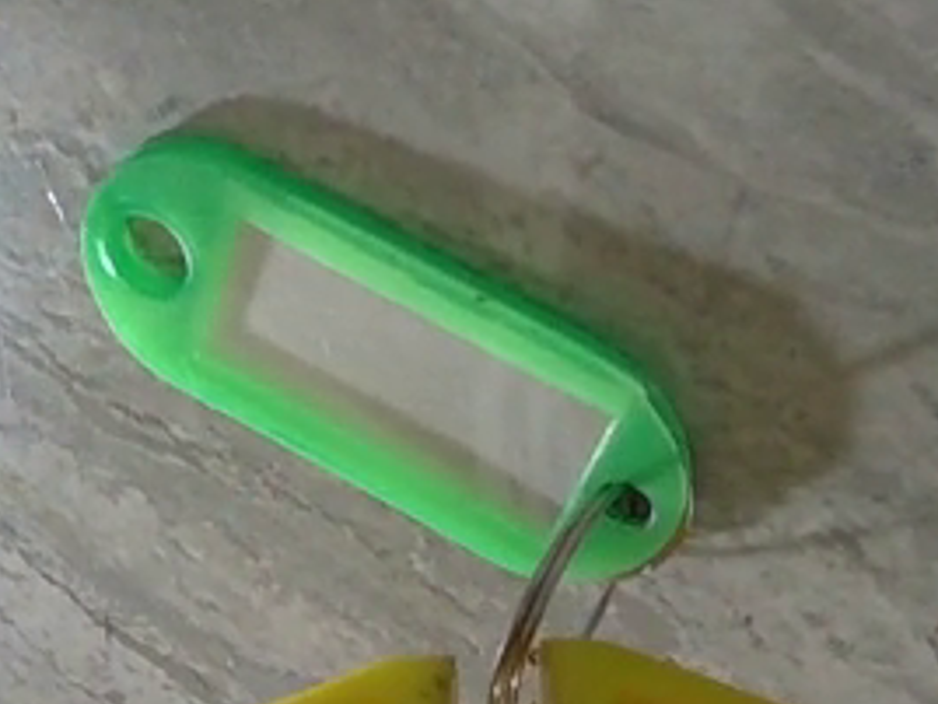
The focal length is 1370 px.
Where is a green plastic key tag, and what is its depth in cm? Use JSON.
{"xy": [257, 288], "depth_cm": 10.3}
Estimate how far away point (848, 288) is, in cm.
8.5
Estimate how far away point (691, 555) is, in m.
0.10
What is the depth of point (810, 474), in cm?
9.4
